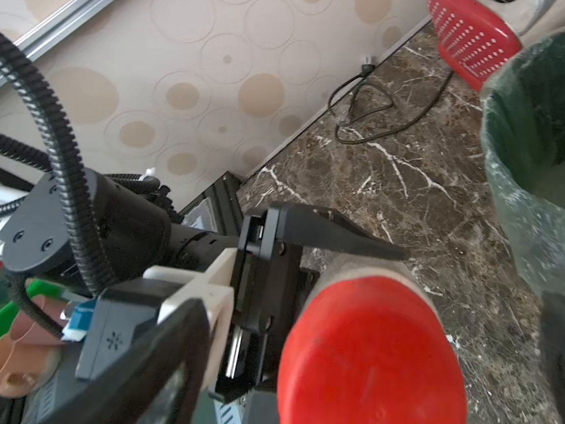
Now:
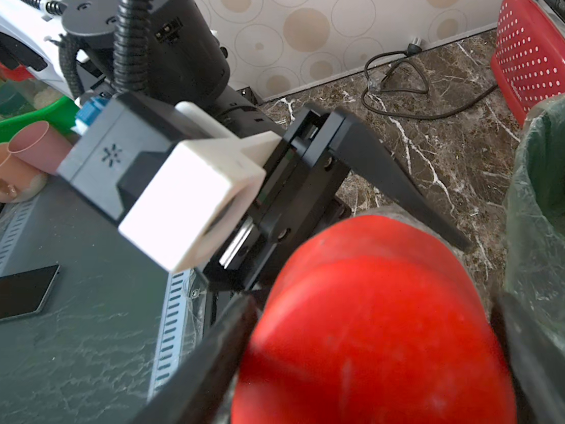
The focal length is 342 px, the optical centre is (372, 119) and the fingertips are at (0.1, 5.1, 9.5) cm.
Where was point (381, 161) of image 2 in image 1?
[324, 226]
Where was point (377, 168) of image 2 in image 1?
[322, 234]
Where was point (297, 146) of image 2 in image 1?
[251, 250]
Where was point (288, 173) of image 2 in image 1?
[252, 274]
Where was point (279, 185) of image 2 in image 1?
[250, 287]
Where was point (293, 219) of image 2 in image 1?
[272, 307]
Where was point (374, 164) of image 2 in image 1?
[318, 232]
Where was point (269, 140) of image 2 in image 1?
[227, 258]
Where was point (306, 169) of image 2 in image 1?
[266, 264]
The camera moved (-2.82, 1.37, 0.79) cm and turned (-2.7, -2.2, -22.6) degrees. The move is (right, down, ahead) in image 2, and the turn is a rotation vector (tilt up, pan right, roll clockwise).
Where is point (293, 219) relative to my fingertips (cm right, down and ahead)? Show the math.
Same point in image 1: (272, 307)
Lens distortion: small, but non-square pixels can throw off triangulation
Estimated depth ~ 17.4 cm
Right of the camera ~ -4.1 cm
Down from the camera ~ 4.8 cm
Offset = (right, down, depth) - fingertips = (-4.1, 4.8, 17.4) - (0.1, 5.1, 9.5) = (-4.2, -0.3, 7.9) cm
Would the fingertips close on that exact spot? no
